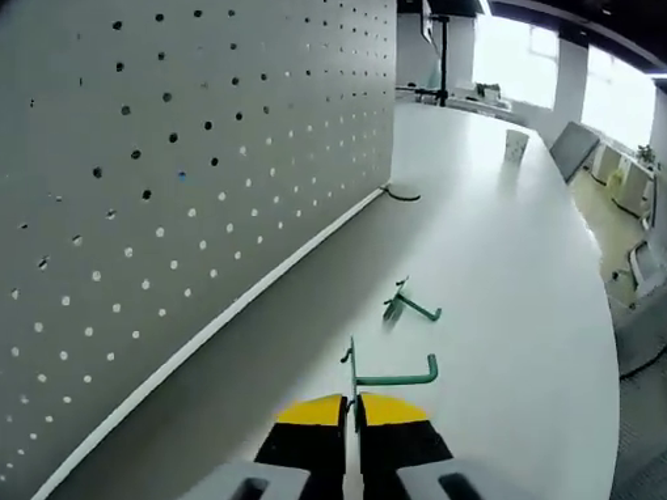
Give me the range from the camera to the white counter @ (513, 259). Reply in plain English. It may not be in the frame, in which case answer "not visible". Answer: From the lens, the white counter @ (513, 259) is about 0.273 metres away.
Determine whether the spot at pixel (354, 440) or the spot at pixel (198, 203) is closer to the camera. Reply in plain English. Answer: Out of the spot at pixel (354, 440) and the spot at pixel (198, 203), closest to the camera is the spot at pixel (354, 440).
Has the spot at pixel (262, 169) got more than 0.47 metres of space between it and the camera? Write 1 for yes and 0 for no. Answer: 0
pegboard visible? Write 1 for yes and 0 for no. Answer: 1
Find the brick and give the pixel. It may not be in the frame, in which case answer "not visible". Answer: not visible
